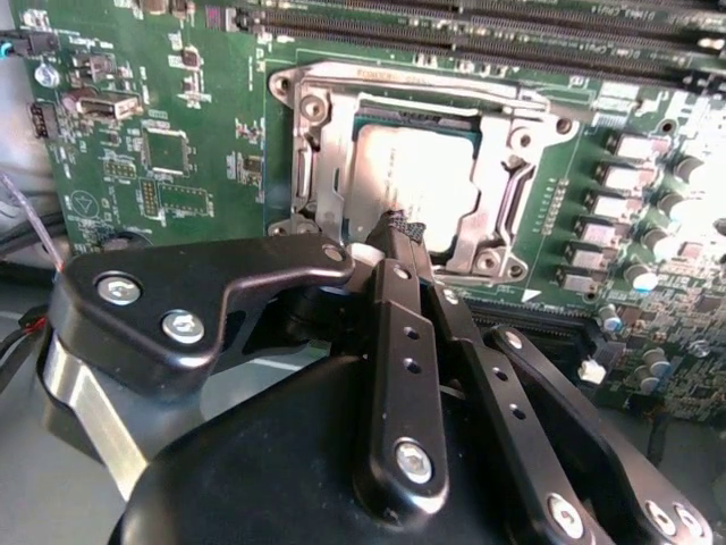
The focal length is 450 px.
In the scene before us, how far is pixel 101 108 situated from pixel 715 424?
11.12 inches

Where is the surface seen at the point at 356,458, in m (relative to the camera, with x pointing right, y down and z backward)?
(-0.001, 0.028, -0.067)

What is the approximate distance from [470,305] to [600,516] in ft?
0.342

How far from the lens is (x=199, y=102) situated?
0.520 feet

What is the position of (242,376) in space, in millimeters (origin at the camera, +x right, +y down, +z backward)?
(-52, 46, -194)

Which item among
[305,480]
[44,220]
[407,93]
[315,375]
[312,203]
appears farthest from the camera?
[44,220]

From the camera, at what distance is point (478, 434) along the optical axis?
84 mm

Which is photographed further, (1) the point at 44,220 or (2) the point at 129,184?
(1) the point at 44,220

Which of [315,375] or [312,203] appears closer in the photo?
[315,375]

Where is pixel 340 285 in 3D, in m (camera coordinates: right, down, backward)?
(-0.005, 0.004, -0.113)

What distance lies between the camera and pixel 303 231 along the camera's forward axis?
0.564 feet

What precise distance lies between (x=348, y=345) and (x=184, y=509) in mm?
58

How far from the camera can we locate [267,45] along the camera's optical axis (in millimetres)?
146

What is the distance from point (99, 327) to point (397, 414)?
4.8 cm

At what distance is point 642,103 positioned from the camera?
0.458 ft

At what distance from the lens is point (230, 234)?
0.606ft

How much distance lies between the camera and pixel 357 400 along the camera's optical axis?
3.19 inches

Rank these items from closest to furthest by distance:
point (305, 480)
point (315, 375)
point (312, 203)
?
point (305, 480) → point (315, 375) → point (312, 203)

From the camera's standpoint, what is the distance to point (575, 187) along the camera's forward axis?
0.511 ft

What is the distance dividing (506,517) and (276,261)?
66 mm

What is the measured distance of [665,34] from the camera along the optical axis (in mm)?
127

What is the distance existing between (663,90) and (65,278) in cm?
16.5

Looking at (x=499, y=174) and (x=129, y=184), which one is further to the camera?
(x=129, y=184)
